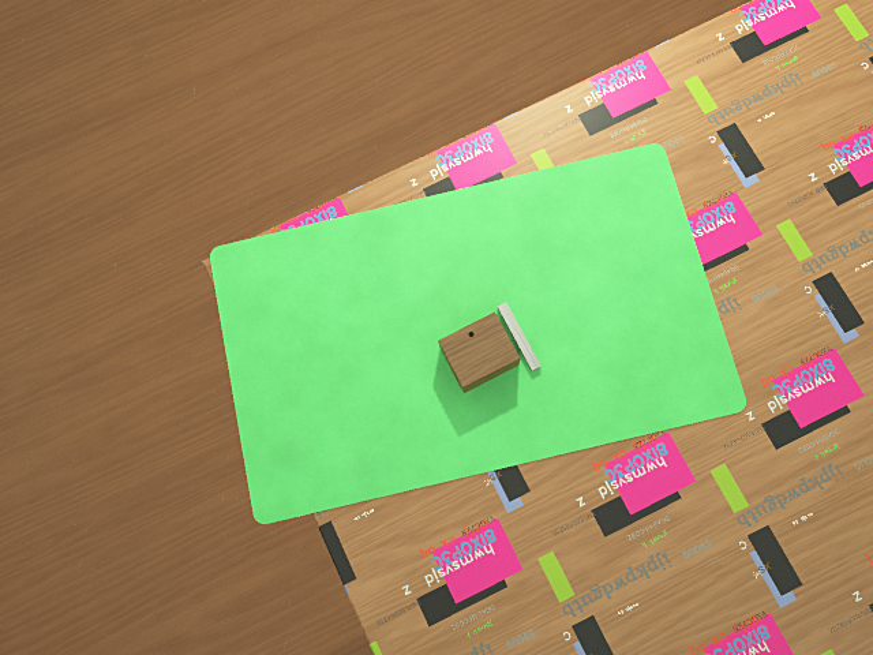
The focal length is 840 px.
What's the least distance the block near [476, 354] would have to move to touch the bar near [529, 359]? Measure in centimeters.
Roughly 0.9 cm.
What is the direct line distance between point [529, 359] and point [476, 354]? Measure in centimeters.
Roughly 6.5 cm.
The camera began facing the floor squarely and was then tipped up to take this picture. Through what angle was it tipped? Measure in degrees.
Roughly 14°.
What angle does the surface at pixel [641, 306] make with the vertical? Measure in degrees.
Roughly 90°.
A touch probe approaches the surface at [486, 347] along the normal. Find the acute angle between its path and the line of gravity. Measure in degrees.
Roughly 0°.
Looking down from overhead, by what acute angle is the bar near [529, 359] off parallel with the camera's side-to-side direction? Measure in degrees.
Roughly 63°.
